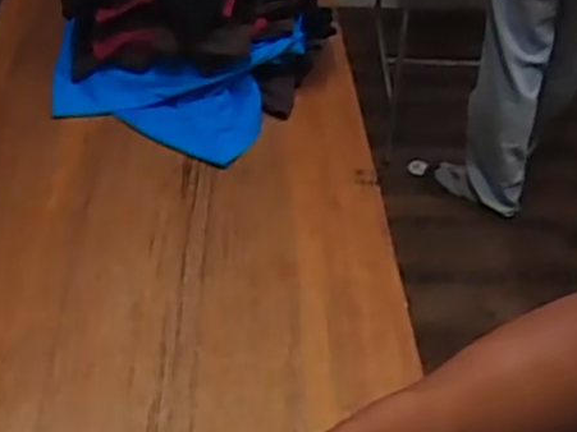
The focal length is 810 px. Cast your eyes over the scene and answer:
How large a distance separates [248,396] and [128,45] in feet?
1.902

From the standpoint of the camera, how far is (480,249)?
221.6cm

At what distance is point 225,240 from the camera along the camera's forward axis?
1.037 m

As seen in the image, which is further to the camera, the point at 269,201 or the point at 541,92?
the point at 541,92

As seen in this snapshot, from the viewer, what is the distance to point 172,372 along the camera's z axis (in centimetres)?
86.3

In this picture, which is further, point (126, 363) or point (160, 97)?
point (160, 97)

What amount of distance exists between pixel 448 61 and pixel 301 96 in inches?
59.69

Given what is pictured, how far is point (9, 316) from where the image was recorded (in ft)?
2.985

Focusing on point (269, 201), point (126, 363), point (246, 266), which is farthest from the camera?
point (269, 201)

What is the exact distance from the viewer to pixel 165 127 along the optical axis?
1190 millimetres

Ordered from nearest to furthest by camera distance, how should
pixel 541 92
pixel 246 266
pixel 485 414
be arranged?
pixel 485 414 < pixel 246 266 < pixel 541 92

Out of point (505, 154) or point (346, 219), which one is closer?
point (346, 219)

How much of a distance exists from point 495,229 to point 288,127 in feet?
3.836

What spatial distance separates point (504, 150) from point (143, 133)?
123.1cm

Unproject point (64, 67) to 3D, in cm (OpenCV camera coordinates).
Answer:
(-34.1, -22.6, 122.1)

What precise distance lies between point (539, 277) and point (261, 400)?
63.07 inches

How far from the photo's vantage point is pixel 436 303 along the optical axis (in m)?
2.152

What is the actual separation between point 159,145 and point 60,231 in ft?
0.691

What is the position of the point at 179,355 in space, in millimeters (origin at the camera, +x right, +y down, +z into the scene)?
(-120, 154, 880)

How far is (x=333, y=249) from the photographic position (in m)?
1.046

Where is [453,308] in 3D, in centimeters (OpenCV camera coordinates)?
(43.9, 24.9, 218.4)

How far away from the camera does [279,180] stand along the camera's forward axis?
1.147 metres

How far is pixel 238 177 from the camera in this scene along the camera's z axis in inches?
44.75
